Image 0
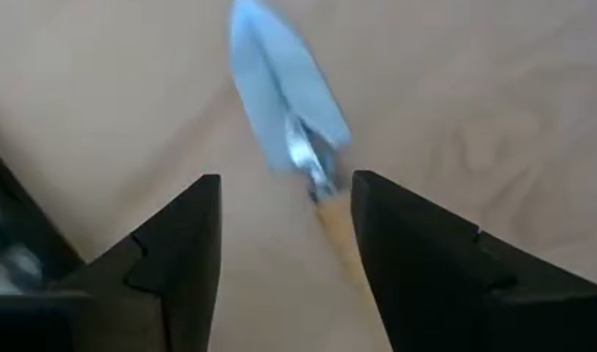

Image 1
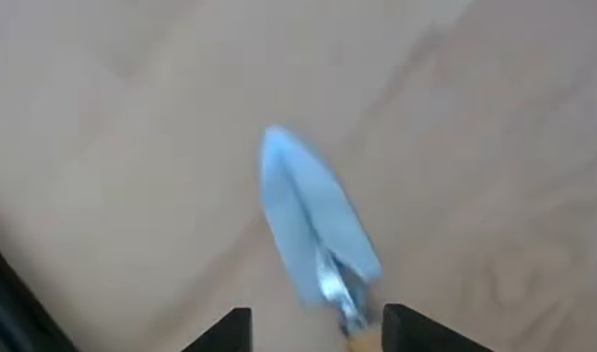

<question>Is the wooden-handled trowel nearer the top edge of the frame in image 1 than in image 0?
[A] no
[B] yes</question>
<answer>A</answer>
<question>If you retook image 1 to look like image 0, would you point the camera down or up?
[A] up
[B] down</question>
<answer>B</answer>
